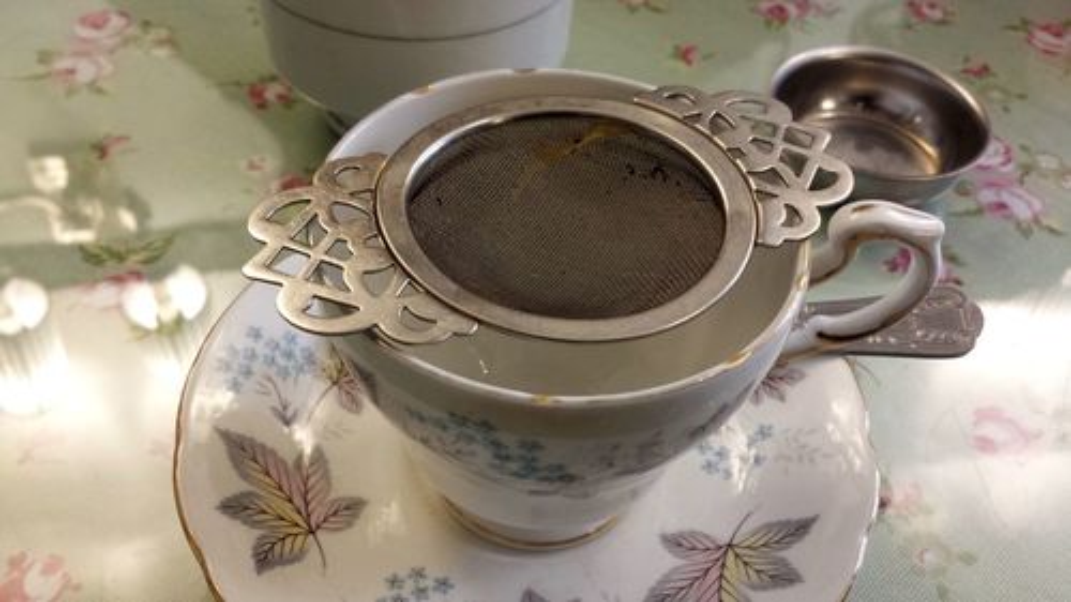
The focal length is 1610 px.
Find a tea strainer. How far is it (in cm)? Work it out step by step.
Pixel: (549, 219)
Endpoints: (245, 266), (849, 172)
Apparent span = √((849 − 245)² + (266 − 172)²) = 611 px
Physical span ≈ 10.6 cm
Distance from the camera = focal length × physical span ÷ apparent span = 1610 × 10.6 ÷ 611 = 27.9 cm
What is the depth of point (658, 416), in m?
0.247
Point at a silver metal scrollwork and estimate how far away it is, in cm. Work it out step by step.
Pixel: (341, 260)
Endpoints: (273, 196), (433, 341)
Apparent span = √((433 − 273)² + (341 − 196)²) = 216 px
Physical span ≈ 3.4 cm
Distance from the camera = focal length × physical span ÷ apparent span = 1610 × 3.4 ÷ 216 = 25.3 cm
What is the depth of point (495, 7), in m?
0.327
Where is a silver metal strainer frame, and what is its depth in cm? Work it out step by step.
Pixel: (442, 309)
Endpoints: (245, 271), (840, 163)
Apparent span = √((840 − 245)² + (271 − 163)²) = 605 px
Physical span ≈ 10.1 cm
Distance from the camera = focal length × physical span ÷ apparent span = 1610 × 10.1 ÷ 605 = 26.9 cm
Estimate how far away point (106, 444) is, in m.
0.309
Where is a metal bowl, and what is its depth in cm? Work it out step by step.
Pixel: (887, 118)
Endpoints: (782, 65), (973, 163)
Apparent span = √((973 − 782)² + (163 − 65)²) = 215 px
Physical span ≈ 5.3 cm
Distance from the camera = focal length × physical span ÷ apparent span = 1610 × 5.3 ÷ 215 = 39.7 cm
